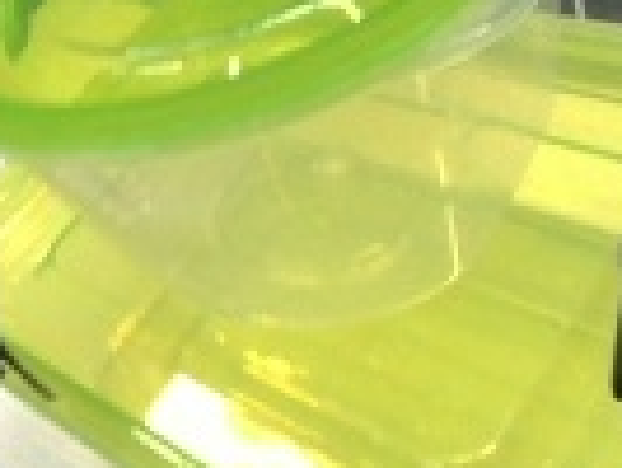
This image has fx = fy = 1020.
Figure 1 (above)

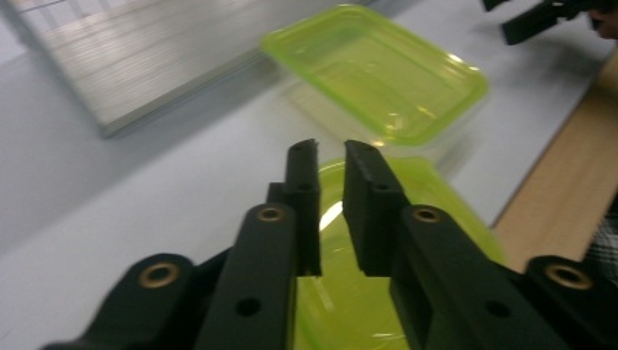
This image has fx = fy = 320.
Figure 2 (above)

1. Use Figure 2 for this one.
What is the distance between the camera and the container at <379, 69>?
Roughly 312 mm from the viewpoint.
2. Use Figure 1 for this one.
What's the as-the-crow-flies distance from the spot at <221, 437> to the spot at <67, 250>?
~63 mm
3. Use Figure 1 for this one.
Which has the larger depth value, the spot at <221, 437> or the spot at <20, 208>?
The spot at <20, 208> is further away.
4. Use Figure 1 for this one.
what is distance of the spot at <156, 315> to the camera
About 192 mm from the camera.
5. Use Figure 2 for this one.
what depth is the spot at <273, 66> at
Estimated at 306 mm.
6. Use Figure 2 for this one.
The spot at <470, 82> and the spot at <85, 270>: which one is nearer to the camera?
Pretty sure it's the spot at <85, 270>.
